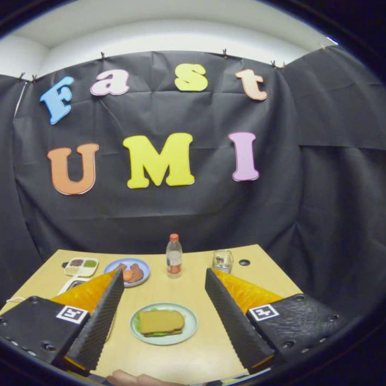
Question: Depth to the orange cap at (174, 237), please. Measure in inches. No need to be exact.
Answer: 23 inches

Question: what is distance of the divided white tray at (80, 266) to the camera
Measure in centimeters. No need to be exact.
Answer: 61 centimeters

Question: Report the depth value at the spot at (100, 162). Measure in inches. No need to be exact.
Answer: 32 inches

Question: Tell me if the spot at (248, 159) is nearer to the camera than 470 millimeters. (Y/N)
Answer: N

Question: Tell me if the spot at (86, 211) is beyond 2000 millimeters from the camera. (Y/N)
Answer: N

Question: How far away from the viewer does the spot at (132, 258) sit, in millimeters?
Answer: 715 millimeters

